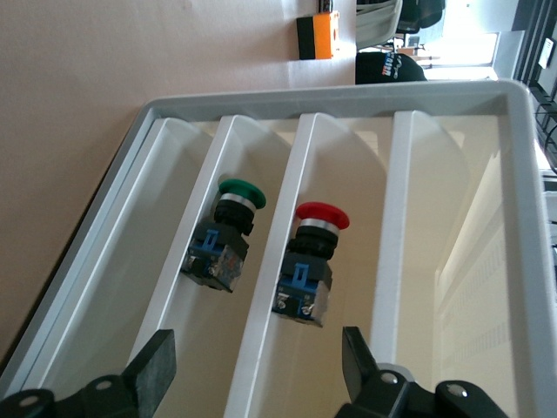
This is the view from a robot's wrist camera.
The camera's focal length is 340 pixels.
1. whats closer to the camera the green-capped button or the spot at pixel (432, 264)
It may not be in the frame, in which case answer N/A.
The green-capped button.
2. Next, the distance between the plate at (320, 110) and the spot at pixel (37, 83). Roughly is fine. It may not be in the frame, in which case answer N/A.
N/A
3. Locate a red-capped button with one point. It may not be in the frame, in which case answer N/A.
(309, 261)
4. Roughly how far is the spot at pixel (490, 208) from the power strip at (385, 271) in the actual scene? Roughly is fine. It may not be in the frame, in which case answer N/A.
N/A
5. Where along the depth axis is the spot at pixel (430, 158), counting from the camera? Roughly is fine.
249 mm.
